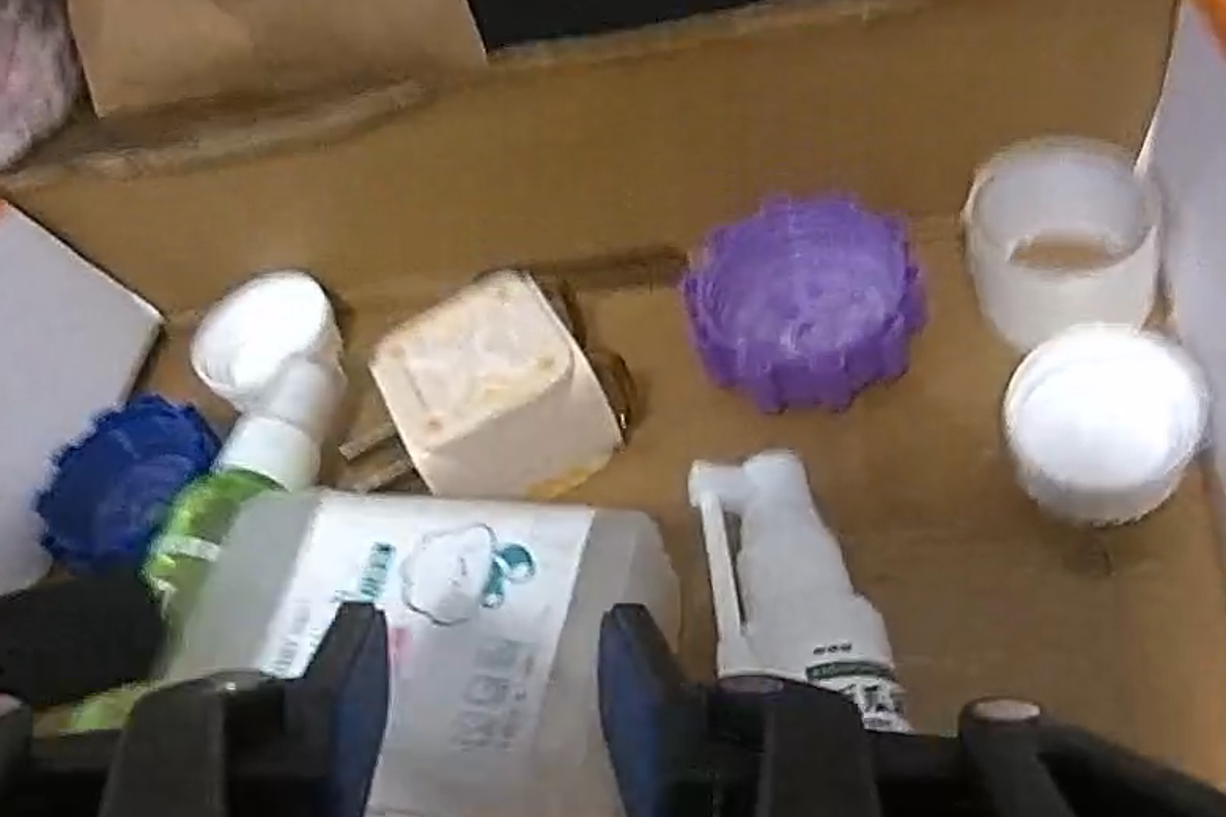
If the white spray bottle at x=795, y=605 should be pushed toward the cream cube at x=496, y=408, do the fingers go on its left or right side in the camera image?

right

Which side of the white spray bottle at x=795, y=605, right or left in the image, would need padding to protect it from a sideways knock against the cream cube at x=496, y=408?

left

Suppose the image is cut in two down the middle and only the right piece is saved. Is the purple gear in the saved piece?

yes

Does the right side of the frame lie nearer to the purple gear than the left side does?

yes

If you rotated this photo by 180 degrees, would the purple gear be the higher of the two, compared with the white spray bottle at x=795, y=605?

no

